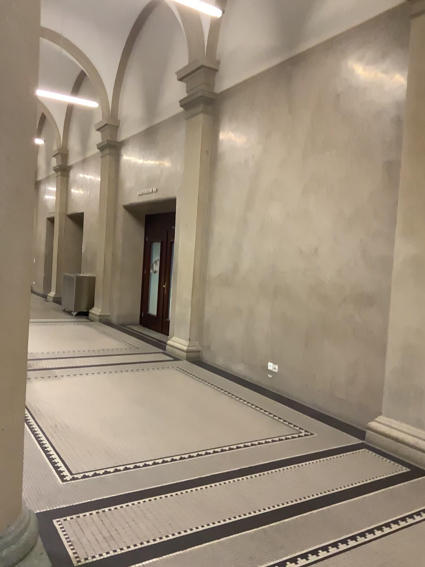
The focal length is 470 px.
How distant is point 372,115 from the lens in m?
4.73

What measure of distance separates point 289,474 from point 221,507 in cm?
79

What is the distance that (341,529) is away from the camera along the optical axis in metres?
2.92

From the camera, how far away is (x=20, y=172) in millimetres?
2170

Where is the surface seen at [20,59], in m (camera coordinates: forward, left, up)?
(2.16, 0.88, 1.00)

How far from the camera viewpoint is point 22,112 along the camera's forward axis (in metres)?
2.18

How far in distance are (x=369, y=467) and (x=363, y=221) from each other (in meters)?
2.34

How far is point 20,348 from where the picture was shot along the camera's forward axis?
2.27m

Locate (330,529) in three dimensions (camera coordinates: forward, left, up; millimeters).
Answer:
(2910, -729, -1554)

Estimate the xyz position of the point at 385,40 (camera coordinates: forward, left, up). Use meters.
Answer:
(4.58, -1.68, 2.30)

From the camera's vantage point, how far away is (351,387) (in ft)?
16.3

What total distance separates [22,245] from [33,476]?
193 centimetres

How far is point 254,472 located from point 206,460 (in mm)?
406

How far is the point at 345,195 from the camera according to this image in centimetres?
497

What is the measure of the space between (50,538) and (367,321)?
11.4 ft

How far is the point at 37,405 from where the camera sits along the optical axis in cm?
491

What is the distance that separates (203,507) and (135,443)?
113cm

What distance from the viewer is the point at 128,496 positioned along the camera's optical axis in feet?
10.3
